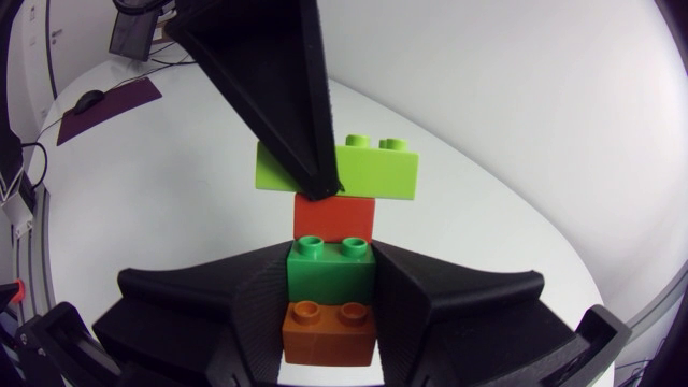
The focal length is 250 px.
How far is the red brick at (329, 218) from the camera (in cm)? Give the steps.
Real size ≈ 3.1 cm
Edges: (293, 216), (372, 221)
Apparent size = √((372 − 293)² + (221 − 216)²) = 79 px
Depth = focal length × real size ÷ apparent size = 250 × 3.1 ÷ 79 = 9.8 cm
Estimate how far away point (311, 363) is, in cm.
7.3
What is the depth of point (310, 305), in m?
0.08
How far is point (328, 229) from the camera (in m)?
0.10
